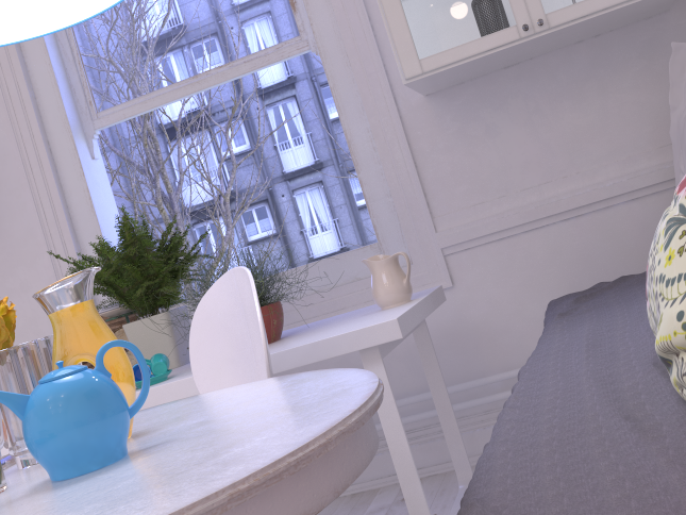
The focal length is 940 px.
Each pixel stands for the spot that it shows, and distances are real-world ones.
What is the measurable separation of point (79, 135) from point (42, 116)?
6.3 inches

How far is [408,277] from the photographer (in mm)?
2638

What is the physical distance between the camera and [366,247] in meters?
3.33

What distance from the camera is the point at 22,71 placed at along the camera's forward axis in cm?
358

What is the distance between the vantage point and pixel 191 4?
11.6 ft

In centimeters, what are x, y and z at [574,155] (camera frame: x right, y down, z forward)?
(76, -33, 310)

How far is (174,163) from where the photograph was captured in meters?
7.04

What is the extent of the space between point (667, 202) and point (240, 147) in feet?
14.1

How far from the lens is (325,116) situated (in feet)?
22.1

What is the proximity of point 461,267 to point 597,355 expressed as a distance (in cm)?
148

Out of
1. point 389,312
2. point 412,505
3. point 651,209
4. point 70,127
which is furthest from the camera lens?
point 70,127

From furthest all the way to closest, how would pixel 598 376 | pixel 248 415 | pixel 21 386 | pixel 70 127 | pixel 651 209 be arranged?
pixel 70 127
pixel 651 209
pixel 598 376
pixel 21 386
pixel 248 415

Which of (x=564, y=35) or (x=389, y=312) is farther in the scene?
(x=564, y=35)

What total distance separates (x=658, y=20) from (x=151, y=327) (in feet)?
6.12

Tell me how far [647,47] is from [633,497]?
2.34 metres

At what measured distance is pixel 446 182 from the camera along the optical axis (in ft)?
10.5

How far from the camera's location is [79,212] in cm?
360

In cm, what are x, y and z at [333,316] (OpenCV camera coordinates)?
(-3, 19, 305)

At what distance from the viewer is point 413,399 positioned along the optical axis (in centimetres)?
323

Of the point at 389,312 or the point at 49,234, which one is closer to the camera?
the point at 389,312

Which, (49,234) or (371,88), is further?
(49,234)

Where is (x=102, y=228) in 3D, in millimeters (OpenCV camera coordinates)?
(-923, -112, 3599)

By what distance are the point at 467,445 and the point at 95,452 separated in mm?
2200
